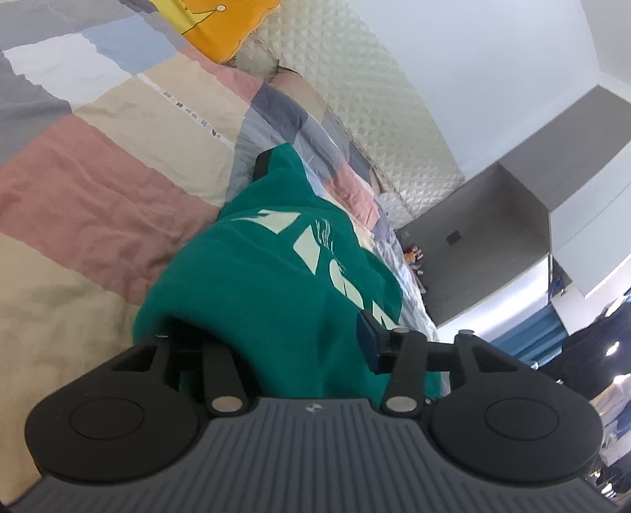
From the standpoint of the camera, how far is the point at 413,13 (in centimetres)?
91.8

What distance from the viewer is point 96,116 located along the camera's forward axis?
269 mm

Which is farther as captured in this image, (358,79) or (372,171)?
(372,171)

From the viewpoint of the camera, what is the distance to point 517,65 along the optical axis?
1048 millimetres

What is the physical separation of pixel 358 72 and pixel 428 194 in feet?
2.426

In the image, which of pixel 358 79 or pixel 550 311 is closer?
pixel 358 79

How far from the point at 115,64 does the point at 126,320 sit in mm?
433

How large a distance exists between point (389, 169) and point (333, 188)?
539 mm

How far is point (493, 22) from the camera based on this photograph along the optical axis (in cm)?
90.8

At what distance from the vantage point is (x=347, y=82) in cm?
106.3

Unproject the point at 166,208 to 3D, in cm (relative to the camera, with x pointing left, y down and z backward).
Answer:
(16.4, -4.4, -29.9)

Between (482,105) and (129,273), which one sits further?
(482,105)

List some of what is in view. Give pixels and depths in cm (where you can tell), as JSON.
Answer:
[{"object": "quilted headboard", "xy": [355, 99], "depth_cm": 111.3}, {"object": "patchwork bedspread", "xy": [99, 170], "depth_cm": 24.2}, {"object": "green sweatshirt", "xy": [252, 276]}]

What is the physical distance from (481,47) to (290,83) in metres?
0.961

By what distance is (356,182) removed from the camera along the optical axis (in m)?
0.990

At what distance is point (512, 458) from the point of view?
0.036 m

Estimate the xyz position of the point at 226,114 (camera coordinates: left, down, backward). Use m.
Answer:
(0.201, -0.303, -0.608)

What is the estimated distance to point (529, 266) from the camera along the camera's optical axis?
131.6 centimetres
